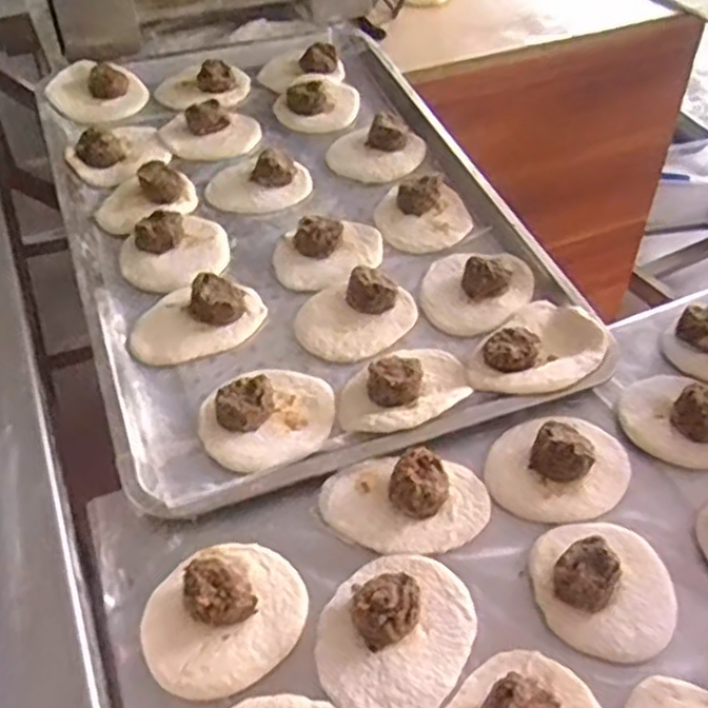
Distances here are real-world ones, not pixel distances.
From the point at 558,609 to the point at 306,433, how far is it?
0.683 ft

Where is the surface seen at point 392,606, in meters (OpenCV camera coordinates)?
(0.022, 0.144, 0.430)

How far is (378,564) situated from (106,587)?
172 mm

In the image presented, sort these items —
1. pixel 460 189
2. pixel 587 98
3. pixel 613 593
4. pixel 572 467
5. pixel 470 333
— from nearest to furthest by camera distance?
pixel 613 593 < pixel 572 467 < pixel 470 333 < pixel 460 189 < pixel 587 98

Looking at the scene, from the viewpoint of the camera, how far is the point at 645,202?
1259 mm

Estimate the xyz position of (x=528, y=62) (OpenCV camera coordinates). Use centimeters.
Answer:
(23.0, -38.4, 99.5)

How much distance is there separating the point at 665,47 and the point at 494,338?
655 mm

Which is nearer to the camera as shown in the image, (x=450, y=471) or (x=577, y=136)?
(x=450, y=471)

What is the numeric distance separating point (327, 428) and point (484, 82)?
654 millimetres

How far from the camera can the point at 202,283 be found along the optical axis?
0.62 meters

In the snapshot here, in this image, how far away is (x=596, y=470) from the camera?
1.731 ft

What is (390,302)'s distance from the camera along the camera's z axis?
0.63 metres

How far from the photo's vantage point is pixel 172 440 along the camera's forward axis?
21.50 inches

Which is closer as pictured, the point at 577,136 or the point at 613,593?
the point at 613,593

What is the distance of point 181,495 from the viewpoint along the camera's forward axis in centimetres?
50.7

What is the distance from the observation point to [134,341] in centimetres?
60.5

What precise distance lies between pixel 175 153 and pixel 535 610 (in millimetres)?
567

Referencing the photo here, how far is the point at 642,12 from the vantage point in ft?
3.71

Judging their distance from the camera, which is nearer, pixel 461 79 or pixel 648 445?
pixel 648 445

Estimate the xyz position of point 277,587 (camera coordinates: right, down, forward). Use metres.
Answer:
(-0.047, 0.144, 0.465)

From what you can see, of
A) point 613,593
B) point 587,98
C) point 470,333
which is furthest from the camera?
point 587,98

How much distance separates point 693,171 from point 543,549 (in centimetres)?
150.7

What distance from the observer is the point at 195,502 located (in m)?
0.50
